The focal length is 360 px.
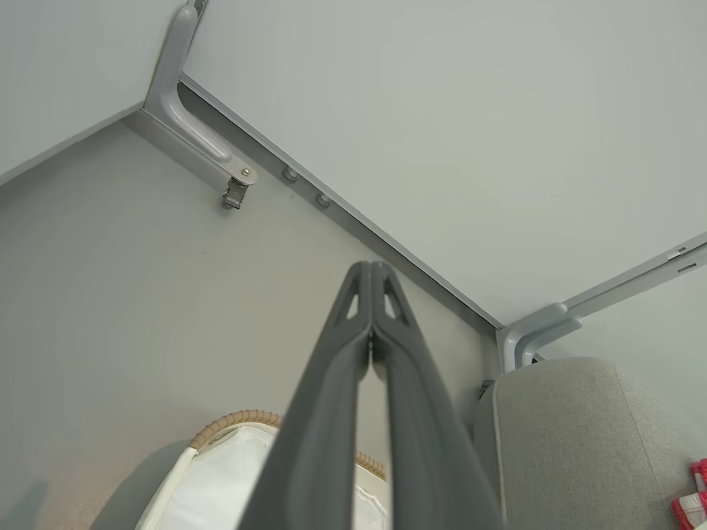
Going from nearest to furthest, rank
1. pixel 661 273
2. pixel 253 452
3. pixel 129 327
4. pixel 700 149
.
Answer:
pixel 253 452
pixel 129 327
pixel 700 149
pixel 661 273

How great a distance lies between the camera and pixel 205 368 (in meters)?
0.504

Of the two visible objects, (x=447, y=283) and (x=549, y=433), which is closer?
(x=549, y=433)

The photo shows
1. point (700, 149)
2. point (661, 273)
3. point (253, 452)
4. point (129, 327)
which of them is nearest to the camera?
point (253, 452)

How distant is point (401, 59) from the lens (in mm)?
557

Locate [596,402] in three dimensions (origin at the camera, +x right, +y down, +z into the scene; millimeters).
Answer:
(372, 210, 537)

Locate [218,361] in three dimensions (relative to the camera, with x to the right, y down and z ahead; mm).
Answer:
(-191, 137, 519)

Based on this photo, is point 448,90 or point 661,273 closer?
point 448,90

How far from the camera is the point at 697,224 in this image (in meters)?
0.641

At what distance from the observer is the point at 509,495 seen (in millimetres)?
547

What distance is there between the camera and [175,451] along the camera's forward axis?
438 millimetres

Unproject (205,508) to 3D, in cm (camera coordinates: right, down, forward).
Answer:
(-15.1, 25.0, 37.1)

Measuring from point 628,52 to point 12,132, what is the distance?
773mm

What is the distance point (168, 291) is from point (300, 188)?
15.44 inches

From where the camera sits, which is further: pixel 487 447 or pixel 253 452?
pixel 487 447

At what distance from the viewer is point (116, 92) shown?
0.467m

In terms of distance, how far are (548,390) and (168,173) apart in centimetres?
74.9

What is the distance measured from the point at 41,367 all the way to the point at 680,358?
1.282m

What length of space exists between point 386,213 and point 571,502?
0.565 meters

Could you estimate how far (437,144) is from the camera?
0.638 meters

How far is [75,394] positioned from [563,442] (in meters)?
0.652

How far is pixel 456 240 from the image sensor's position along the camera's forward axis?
2.527 feet

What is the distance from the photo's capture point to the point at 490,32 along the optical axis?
50.6 centimetres
